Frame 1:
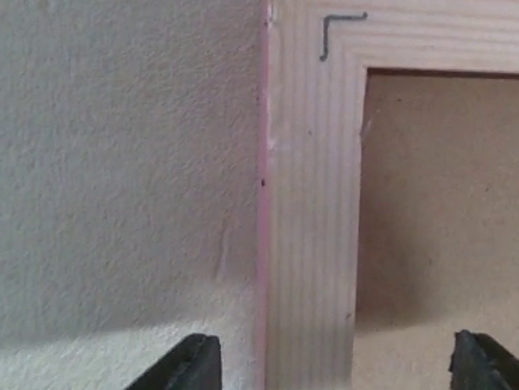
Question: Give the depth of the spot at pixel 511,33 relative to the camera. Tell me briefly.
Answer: Roughly 8.5 centimeters.

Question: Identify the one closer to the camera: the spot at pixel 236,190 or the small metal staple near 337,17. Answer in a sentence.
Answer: The small metal staple near 337,17 is closest.

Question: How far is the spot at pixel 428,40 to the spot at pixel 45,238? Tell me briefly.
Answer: Roughly 7.6 centimeters in a straight line.

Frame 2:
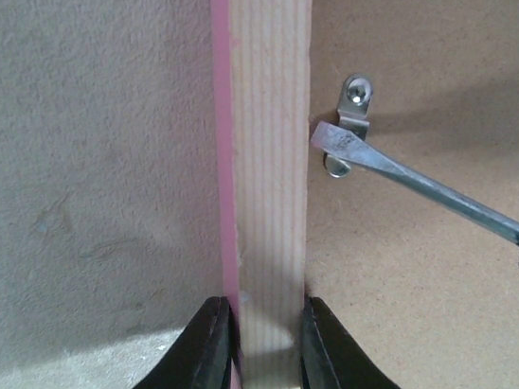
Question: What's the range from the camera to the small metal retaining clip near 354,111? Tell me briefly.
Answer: Estimated at 8.4 centimeters.

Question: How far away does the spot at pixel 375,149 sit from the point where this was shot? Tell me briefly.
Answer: Somewhere near 8.6 centimeters.

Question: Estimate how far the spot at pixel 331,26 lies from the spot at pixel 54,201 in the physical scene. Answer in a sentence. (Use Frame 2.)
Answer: It comes to 7.1 centimeters.

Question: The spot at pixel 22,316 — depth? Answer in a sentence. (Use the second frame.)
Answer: It's about 8.7 centimeters away.

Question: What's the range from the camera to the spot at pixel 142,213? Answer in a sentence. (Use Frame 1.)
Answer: It's 10.6 centimeters away.

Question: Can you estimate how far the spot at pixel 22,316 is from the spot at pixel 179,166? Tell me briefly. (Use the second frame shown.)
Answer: Best guess: 5.1 centimeters.

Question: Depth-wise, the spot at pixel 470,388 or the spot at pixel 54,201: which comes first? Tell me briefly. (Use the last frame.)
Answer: The spot at pixel 54,201, I think.

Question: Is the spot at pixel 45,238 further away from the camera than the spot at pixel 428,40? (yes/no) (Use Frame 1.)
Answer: yes

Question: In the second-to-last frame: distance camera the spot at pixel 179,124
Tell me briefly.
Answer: Approximately 10.3 centimeters.

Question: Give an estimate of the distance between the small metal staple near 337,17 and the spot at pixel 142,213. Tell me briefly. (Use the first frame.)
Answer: roughly 5.1 centimeters

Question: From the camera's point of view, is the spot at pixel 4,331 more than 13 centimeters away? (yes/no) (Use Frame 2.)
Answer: no

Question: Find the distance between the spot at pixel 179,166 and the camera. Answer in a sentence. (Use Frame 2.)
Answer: It's 8.6 centimeters away.

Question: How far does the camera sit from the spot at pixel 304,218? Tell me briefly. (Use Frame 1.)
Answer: Depth: 9.0 centimeters.

